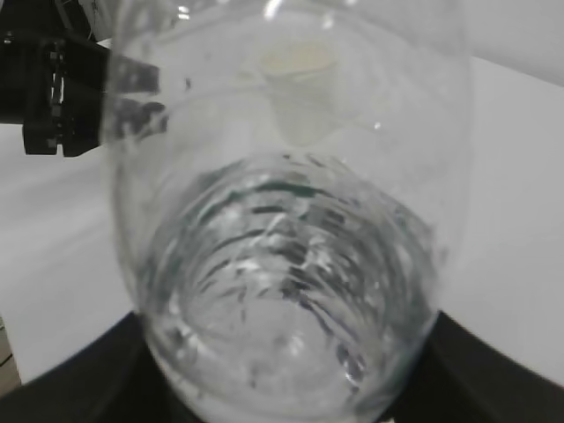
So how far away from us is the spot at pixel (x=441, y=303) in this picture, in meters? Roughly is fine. Estimated at 0.30 m.
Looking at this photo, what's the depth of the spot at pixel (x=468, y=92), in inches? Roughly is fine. Looks like 19 in.
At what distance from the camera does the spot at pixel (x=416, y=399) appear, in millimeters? Close to 88 mm.
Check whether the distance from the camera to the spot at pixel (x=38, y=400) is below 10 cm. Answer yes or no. yes
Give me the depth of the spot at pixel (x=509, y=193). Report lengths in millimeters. Estimated at 369 mm.
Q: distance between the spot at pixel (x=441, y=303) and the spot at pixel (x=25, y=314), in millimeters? They're about 312 mm apart.
